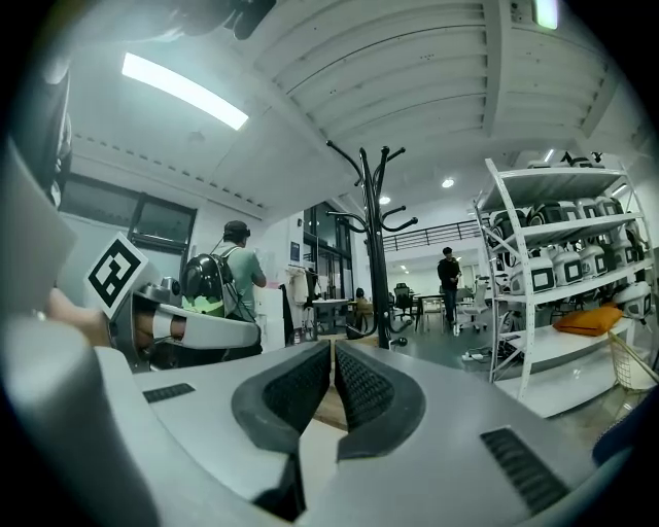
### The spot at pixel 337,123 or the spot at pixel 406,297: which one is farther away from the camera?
The spot at pixel 406,297 is further away.

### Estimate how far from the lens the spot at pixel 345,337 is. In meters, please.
Roughly 2.13 meters.

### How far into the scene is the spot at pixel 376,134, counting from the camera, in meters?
Approximately 1.50 meters.

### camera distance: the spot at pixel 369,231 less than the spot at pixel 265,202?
Yes

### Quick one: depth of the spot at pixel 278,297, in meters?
It's 2.60 meters away.

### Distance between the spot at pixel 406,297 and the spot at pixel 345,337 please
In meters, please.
Looks like 3.53 meters.

